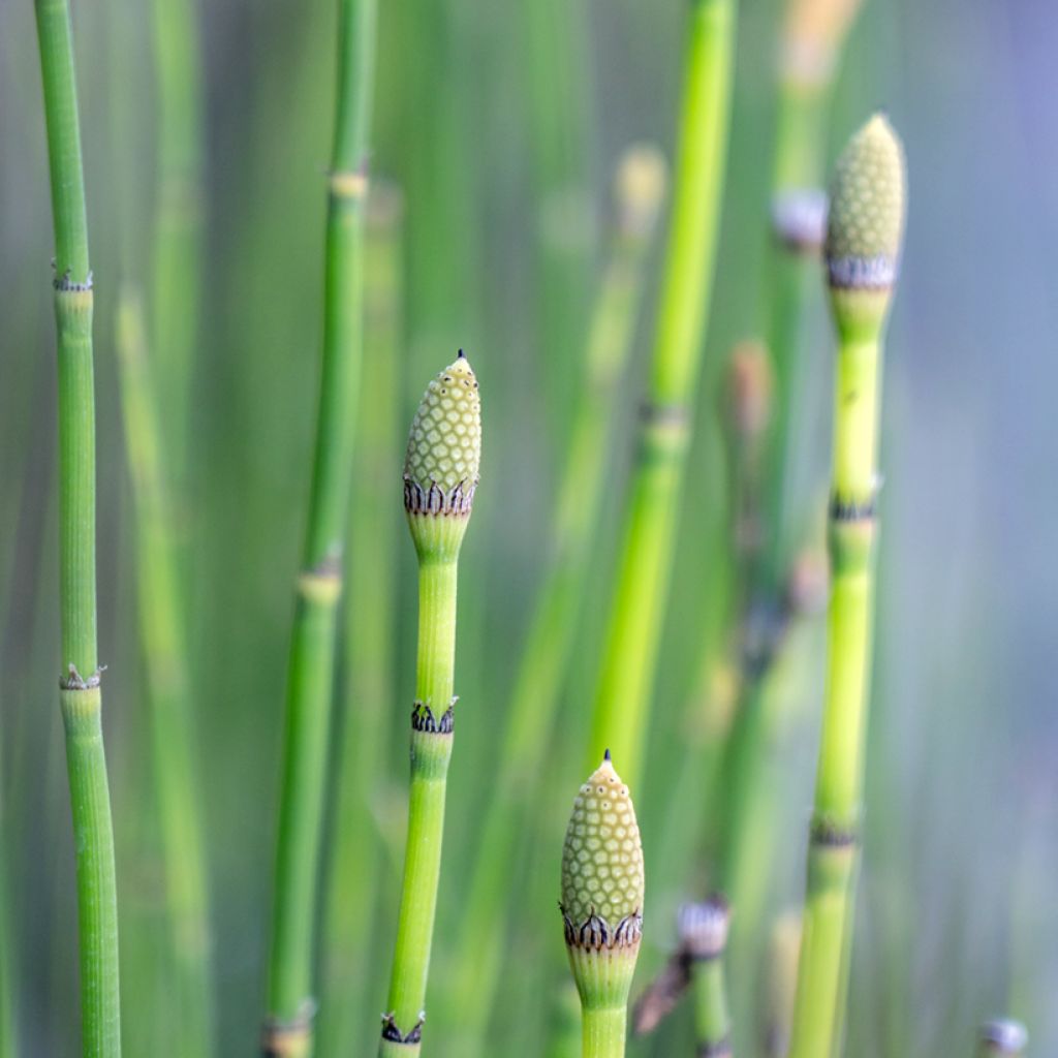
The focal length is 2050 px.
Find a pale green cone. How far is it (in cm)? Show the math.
Location: (602, 890)
Endpoints: (602, 1008), (607, 754)
Size in the image = sqrt((607 - 602)**2 + (1008 - 754)**2) = 254 px
True size ~ 2.8 cm
Depth = focal length * true size / size in the image = 2050 * 2.8 / 254 = 22.6 cm
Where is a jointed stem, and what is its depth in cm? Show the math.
Location: (426, 803)
Endpoints: (404, 1053), (430, 516)
Size in the image = sqrt((430 - 404)**2 + (1053 - 516)**2) = 538 px
True size ~ 6.3 cm
Depth = focal length * true size / size in the image = 2050 * 6.3 / 538 = 24.0 cm
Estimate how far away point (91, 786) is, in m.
0.250
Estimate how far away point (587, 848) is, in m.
0.226
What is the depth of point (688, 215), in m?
0.309
